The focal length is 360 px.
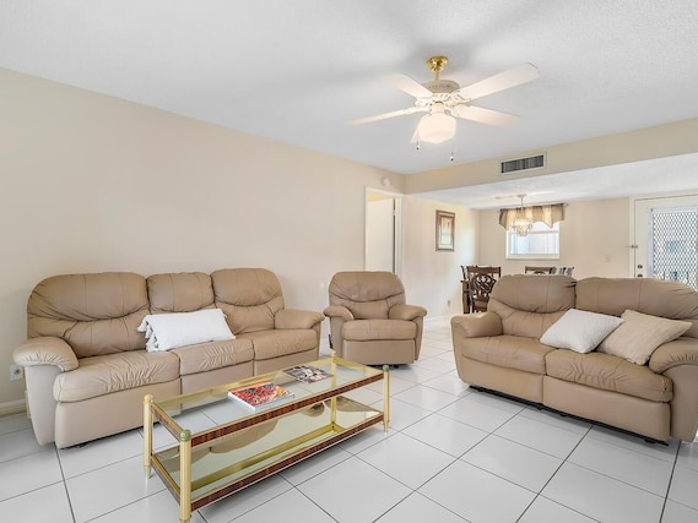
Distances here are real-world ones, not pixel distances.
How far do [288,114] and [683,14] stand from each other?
104 inches

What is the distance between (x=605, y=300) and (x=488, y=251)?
14.7ft

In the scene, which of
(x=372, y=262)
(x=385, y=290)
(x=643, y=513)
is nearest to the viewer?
(x=643, y=513)

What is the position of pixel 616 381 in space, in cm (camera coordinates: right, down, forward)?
(167, 75, 227)

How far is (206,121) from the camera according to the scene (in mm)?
3437

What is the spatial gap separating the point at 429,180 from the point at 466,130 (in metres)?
1.69

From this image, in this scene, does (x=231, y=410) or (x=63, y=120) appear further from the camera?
(x=63, y=120)

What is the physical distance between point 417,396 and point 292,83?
2.63 m

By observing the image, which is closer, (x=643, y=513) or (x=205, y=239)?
(x=643, y=513)

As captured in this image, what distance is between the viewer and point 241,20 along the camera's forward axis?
6.37 feet

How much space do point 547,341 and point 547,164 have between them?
230 cm

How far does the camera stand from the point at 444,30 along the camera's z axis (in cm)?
200

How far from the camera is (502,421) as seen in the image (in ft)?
8.25

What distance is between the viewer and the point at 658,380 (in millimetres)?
2139

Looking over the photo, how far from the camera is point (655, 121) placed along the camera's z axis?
130 inches

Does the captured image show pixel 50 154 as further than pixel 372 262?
No

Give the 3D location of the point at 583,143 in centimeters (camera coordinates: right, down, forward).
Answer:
(248, -125, 384)

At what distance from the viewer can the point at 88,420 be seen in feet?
6.72

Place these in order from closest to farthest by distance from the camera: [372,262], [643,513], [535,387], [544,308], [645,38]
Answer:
[643,513], [645,38], [535,387], [544,308], [372,262]

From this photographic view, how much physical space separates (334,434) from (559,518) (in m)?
1.14

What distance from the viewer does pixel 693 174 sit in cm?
408

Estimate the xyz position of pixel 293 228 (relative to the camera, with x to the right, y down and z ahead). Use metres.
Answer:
(-0.65, -0.39, 4.19)

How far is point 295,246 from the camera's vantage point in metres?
4.20
